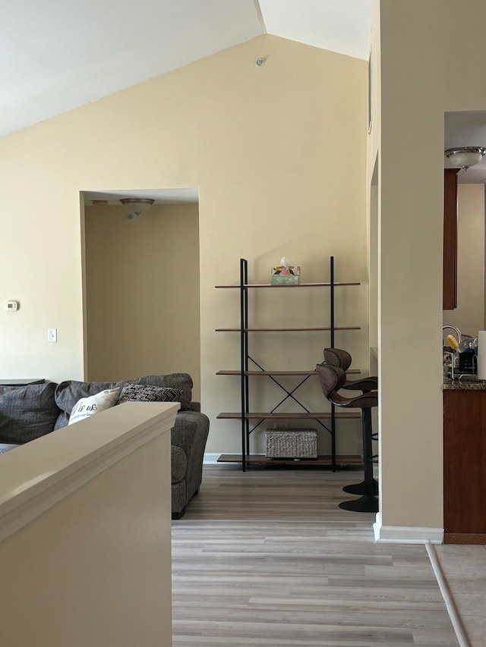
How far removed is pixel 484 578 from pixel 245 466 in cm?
279

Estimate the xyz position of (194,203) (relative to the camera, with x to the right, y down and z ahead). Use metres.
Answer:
(-0.51, -1.25, 7.51)

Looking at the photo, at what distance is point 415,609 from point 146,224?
215 inches

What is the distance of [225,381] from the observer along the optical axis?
6.24 m

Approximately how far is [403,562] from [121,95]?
442 cm

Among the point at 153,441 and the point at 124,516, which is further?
the point at 153,441

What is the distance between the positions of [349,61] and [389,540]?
3.93m

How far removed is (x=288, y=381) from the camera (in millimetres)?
6191

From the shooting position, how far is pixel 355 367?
6164 mm

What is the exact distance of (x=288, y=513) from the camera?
4.66 metres

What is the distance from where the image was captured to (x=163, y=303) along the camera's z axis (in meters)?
7.74

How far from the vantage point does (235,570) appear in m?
3.62

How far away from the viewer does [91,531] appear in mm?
1643

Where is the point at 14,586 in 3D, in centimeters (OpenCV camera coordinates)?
(-39, 45, 124)

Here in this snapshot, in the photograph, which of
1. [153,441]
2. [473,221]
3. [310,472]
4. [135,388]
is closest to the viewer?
[153,441]

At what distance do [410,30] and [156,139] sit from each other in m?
2.75

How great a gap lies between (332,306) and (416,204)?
6.45 ft

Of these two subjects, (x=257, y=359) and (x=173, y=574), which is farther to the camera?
(x=257, y=359)

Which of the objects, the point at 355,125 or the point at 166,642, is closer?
the point at 166,642

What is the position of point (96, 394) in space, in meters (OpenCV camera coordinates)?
(-1.03, 0.50, 5.07)

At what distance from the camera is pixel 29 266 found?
622 centimetres

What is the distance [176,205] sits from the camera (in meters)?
7.68

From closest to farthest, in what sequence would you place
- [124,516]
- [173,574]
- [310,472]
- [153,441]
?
[124,516] < [153,441] < [173,574] < [310,472]
